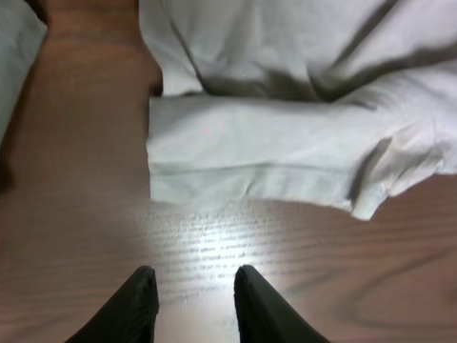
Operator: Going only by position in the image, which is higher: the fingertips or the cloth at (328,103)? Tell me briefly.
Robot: In the image, the cloth at (328,103) appears higher than the fingertips.
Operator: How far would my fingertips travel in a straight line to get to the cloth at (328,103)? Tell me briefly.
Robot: About 0.157 m straight-line.
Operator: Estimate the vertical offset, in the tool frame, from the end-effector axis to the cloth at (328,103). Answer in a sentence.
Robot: You'd move 0.024 m up.
